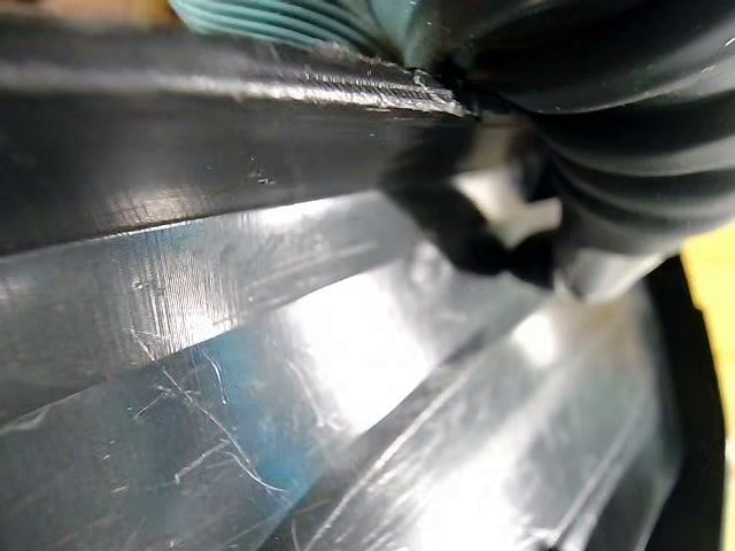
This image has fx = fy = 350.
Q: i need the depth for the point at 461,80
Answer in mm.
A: 69 mm
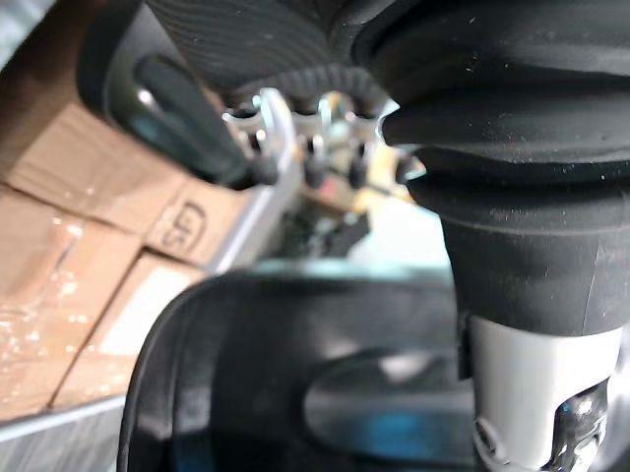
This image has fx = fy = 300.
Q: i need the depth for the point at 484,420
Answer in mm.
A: 75 mm
